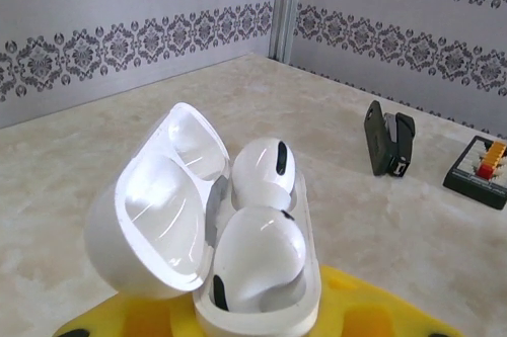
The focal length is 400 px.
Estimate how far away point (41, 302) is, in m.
0.292
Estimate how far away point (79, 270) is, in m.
0.320
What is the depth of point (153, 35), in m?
0.631
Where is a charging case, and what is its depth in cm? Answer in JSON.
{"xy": [160, 217], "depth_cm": 6.6}
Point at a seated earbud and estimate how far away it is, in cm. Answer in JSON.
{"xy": [259, 257], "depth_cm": 6.6}
